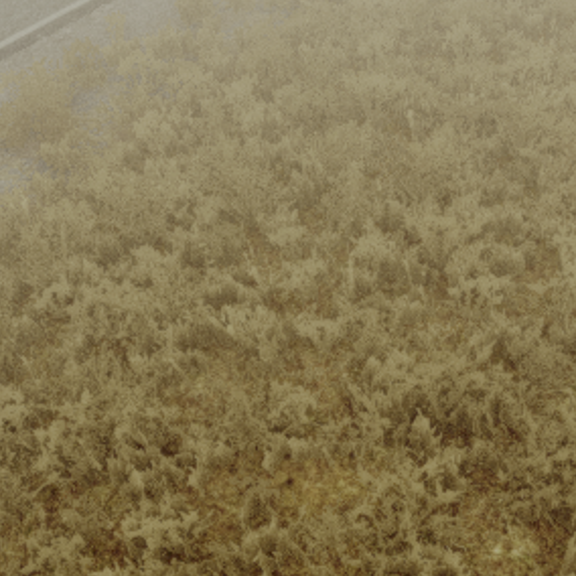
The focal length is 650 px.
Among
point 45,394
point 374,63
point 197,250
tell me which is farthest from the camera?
point 374,63

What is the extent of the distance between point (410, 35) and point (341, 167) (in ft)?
9.43

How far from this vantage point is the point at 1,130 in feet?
24.7

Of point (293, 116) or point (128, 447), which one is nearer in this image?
point (128, 447)

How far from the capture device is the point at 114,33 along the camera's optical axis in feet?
32.6

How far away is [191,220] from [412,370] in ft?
8.85

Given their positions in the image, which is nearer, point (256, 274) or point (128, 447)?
point (128, 447)

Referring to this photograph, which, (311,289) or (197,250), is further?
(197,250)

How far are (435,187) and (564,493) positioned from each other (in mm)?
3107

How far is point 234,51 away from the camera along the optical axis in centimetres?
903

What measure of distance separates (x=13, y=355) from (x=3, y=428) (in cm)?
89

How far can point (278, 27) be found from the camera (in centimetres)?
862

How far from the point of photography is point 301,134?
6.89m

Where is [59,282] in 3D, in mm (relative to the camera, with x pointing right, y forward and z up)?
(-2186, 5958, 47)

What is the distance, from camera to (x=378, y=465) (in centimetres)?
455

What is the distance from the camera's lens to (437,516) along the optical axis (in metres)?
3.97

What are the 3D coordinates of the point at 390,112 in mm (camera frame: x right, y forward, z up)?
(1132, 7658, 2014)

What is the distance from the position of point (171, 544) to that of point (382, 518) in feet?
4.39

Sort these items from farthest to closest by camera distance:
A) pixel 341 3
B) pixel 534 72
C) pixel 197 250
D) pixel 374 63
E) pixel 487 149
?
pixel 341 3 → pixel 374 63 → pixel 534 72 → pixel 487 149 → pixel 197 250

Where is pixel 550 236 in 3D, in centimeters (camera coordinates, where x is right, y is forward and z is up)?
(216, 572, 43)

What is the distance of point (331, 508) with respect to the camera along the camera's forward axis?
170 inches

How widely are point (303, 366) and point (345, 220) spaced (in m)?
1.50

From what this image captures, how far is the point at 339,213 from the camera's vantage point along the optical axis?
6.15 meters
